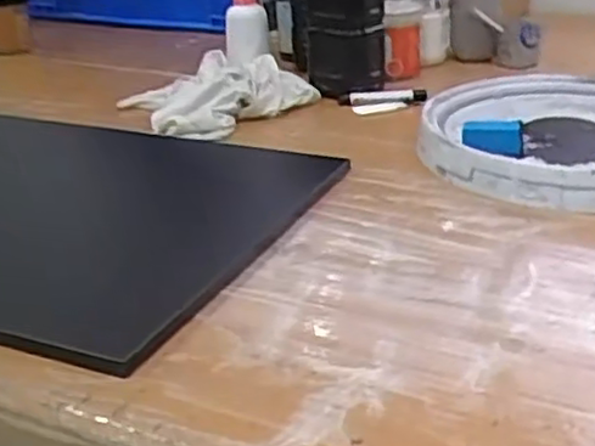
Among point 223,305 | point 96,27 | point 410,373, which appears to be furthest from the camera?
point 96,27

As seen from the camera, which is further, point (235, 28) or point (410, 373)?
point (235, 28)

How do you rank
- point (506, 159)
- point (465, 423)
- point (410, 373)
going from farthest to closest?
1. point (506, 159)
2. point (410, 373)
3. point (465, 423)

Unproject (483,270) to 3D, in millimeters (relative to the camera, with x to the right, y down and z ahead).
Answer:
(139, 35, 606)

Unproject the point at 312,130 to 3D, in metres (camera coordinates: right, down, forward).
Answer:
(0.017, -0.105, 0.928)

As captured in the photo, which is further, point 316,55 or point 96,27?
point 96,27

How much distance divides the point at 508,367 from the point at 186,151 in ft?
1.678

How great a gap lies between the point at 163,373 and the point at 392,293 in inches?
6.87

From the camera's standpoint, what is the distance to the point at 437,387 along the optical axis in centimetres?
48.0

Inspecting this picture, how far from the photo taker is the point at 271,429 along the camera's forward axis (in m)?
0.451

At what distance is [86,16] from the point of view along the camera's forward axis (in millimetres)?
1627

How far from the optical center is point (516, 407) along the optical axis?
1.504ft

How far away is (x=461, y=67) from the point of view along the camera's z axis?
1.175 metres

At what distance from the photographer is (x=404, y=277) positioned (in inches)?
23.79

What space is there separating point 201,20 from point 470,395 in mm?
1150

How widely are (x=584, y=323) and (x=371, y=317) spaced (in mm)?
140

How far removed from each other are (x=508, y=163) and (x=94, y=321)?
572 millimetres

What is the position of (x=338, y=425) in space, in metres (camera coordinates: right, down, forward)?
(0.023, 0.111, 0.448)

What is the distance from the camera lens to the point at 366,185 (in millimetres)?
761

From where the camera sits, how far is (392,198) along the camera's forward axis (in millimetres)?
736

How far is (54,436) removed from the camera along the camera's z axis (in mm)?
482

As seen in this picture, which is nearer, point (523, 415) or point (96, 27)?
point (523, 415)

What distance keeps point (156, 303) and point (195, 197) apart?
164 mm
